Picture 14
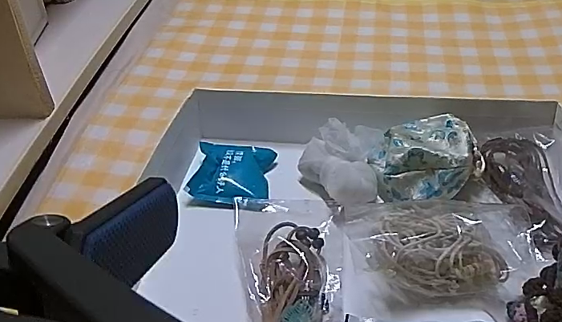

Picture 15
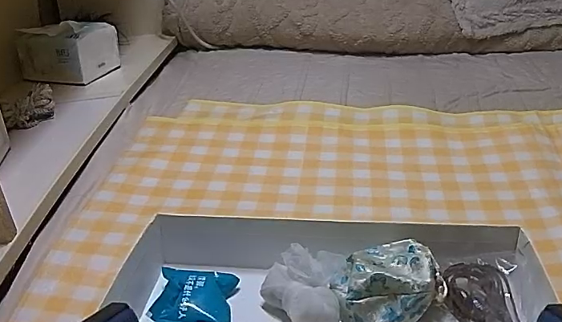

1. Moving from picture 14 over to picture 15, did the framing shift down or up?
up
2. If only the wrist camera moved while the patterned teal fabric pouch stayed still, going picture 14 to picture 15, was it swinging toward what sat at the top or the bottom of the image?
the top
